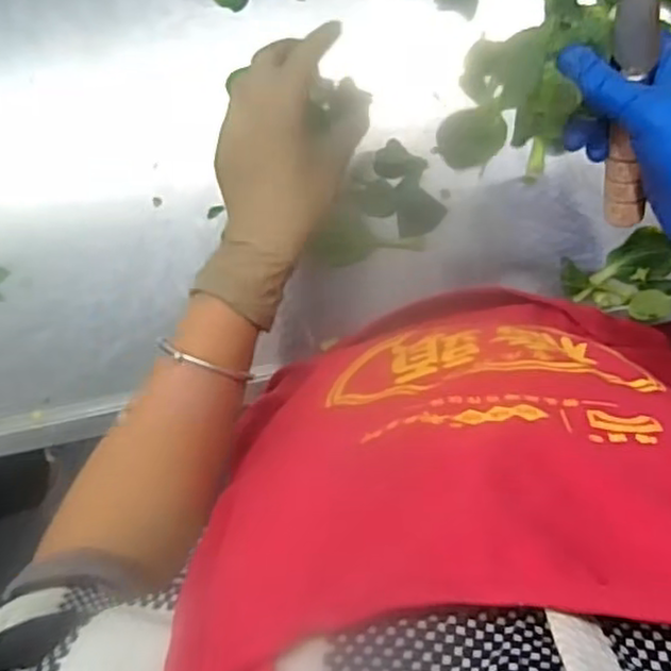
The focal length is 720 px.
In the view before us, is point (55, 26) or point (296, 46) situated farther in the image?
point (55, 26)

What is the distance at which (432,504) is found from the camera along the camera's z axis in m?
0.221

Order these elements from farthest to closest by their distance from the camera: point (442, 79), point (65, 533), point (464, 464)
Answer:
point (442, 79)
point (65, 533)
point (464, 464)

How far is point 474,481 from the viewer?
0.741 feet

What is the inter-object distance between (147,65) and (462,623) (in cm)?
51.4

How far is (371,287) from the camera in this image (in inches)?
27.68

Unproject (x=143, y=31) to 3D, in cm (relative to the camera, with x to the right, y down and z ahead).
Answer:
(-15.2, -24.3, 57.6)

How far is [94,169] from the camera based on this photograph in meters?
0.588

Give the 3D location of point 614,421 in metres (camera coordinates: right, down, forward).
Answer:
(0.108, 0.033, 0.276)

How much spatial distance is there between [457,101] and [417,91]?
0.033 m

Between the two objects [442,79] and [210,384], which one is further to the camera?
[442,79]

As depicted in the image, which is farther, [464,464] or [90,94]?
[90,94]

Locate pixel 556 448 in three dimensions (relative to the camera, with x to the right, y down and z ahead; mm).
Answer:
(78, 39, 252)

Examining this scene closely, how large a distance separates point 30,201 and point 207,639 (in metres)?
0.483

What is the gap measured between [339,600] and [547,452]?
94 mm

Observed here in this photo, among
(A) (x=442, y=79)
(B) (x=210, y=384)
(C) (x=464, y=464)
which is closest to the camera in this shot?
(C) (x=464, y=464)

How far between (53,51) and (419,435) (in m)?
0.486

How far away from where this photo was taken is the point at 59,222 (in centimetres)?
59.6

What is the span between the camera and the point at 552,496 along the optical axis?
0.222 m

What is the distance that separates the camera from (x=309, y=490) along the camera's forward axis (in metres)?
0.264

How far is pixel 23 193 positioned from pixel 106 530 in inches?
12.69

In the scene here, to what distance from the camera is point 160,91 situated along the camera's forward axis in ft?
1.890

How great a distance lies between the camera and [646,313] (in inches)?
21.11
